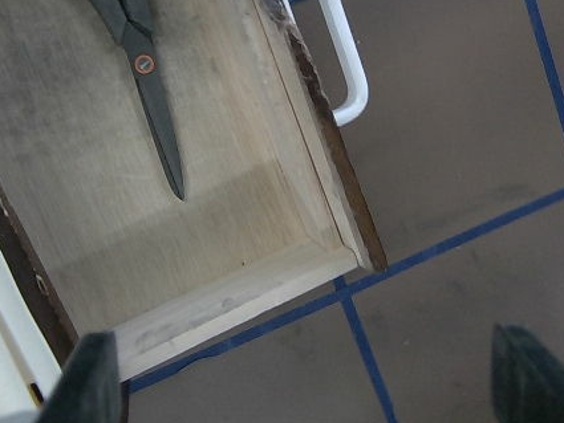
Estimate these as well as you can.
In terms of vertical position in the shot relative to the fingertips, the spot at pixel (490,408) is further down.
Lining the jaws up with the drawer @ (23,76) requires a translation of 0.140 m to the left and 0.064 m up.
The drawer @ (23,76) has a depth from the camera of 0.336 m.
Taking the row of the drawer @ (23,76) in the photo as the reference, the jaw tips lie below it.
